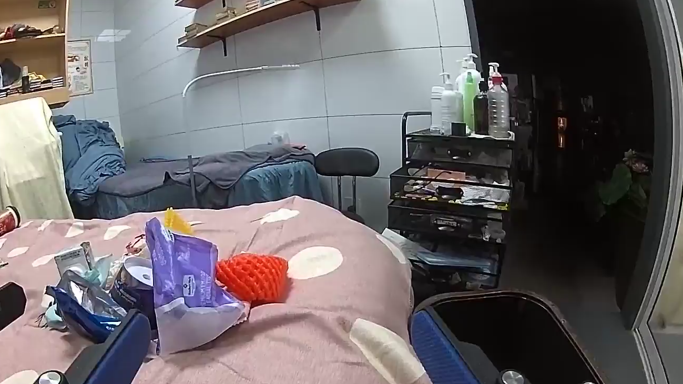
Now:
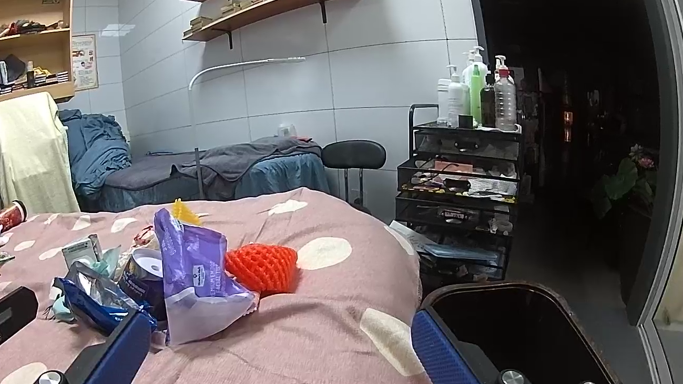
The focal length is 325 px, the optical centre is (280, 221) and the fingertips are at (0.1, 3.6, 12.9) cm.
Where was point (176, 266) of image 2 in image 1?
[166, 277]
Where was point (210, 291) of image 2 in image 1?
[200, 301]
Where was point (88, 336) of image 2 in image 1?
[80, 345]
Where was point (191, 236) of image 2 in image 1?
[181, 246]
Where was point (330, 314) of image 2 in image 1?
[320, 325]
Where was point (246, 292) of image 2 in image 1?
[237, 302]
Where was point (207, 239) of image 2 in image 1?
[198, 249]
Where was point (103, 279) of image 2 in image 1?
[94, 287]
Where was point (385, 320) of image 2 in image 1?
[375, 330]
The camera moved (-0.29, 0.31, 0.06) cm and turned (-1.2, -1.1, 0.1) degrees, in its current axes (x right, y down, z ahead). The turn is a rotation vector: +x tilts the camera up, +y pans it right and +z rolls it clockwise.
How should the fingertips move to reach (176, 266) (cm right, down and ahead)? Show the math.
Same point in image 1: (166, 277)
Lens distortion: small
With the camera's turn undone = (166, 277) rotated by (1.2, 1.1, -0.1) degrees = (173, 270)
Parallax in y = 270 - 266 = 4 px, too small to triangulate
Depth ≈ 23.2 cm
Right of the camera ≈ -7.8 cm
Down from the camera ≈ 3.4 cm
From the fingertips = (right, down, depth) - fingertips = (-7.8, 3.4, 23.2) - (0.1, 3.6, 12.9) = (-7.9, -0.2, 10.3) cm
If I closed now, would that point be between the fingertips? no
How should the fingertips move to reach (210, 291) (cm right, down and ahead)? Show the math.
Same point in image 1: (200, 301)
Lens distortion: small
With the camera's turn undone = (200, 301) rotated by (1.2, 1.1, -0.1) degrees = (207, 294)
Parallax in x = 207 - 210 = -3 px, too small to triangulate
Depth ≈ 24.2 cm
Right of the camera ≈ -5.4 cm
Down from the camera ≈ 5.4 cm
From the fingertips = (right, down, depth) - fingertips = (-5.4, 5.4, 24.2) - (0.1, 3.6, 12.9) = (-5.5, 1.8, 11.3) cm
If I closed now, would that point be between the fingertips? no
